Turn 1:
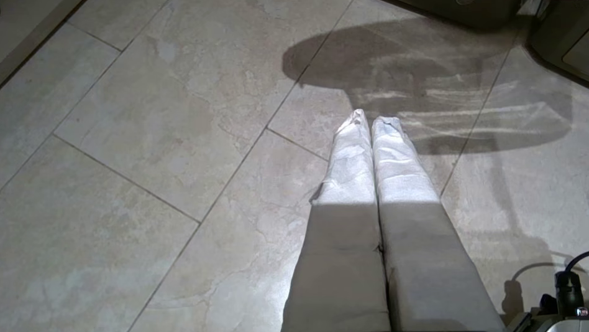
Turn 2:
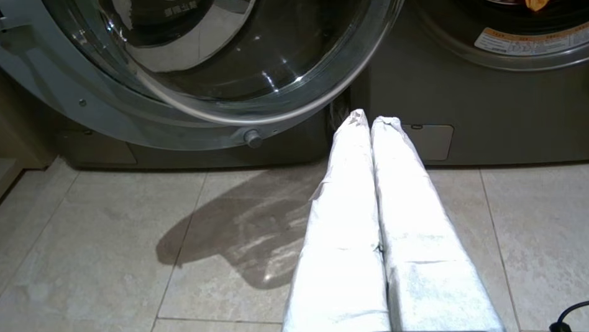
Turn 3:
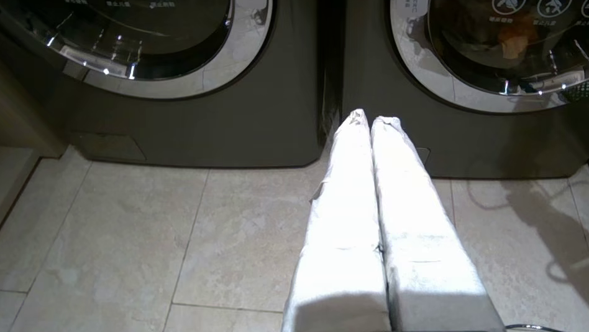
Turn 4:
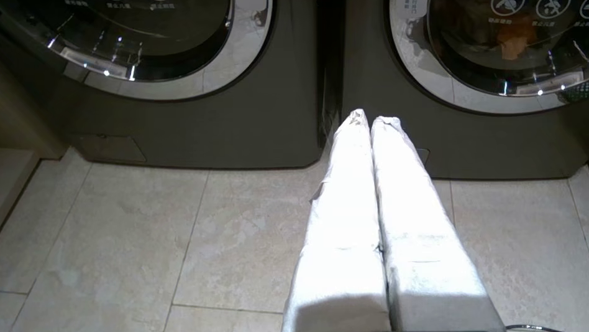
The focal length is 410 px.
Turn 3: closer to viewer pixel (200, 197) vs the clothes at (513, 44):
clothes at (513, 44)
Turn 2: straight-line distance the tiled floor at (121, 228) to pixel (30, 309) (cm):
21
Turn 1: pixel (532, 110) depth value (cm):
72
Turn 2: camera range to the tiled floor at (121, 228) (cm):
94
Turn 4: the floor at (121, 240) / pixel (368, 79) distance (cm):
72
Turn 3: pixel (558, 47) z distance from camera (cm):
69
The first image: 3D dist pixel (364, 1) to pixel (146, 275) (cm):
66
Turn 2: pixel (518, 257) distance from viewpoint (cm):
77
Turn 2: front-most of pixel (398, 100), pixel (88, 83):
pixel (88, 83)
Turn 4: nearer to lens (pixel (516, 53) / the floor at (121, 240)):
pixel (516, 53)
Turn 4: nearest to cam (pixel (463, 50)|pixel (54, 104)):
pixel (463, 50)
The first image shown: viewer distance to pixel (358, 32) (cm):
80
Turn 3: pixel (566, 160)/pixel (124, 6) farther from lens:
pixel (566, 160)
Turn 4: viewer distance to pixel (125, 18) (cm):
74
